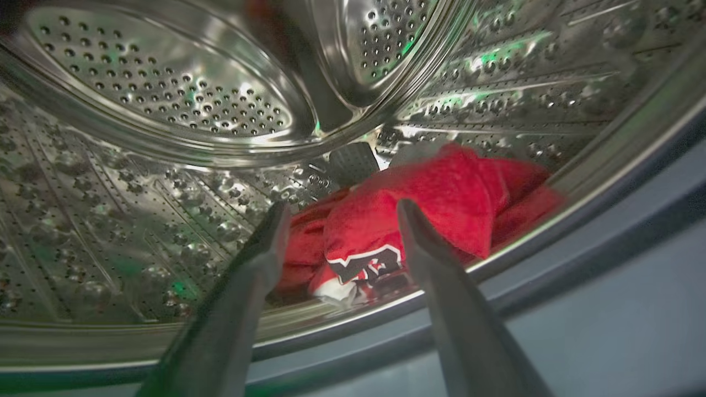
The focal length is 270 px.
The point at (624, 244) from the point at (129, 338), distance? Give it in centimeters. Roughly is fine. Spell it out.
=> Twenty-five centimetres
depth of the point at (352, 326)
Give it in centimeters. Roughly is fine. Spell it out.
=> Eighteen centimetres
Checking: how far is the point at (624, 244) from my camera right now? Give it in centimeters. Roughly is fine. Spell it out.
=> Twelve centimetres
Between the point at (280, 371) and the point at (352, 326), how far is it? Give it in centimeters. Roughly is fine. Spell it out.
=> Five centimetres
